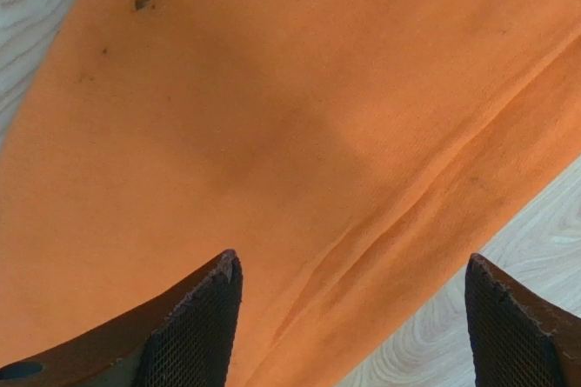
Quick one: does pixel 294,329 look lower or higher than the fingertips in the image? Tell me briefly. In the image, pixel 294,329 appears lower than the fingertips.
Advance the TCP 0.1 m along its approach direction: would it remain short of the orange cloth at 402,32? no
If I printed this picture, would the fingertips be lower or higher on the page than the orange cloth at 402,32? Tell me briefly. In the picture, the fingertips appear lower than the orange cloth at 402,32.
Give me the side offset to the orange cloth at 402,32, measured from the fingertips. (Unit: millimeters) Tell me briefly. Measured left/right from the fingertips, the orange cloth at 402,32 sits 15 mm right.
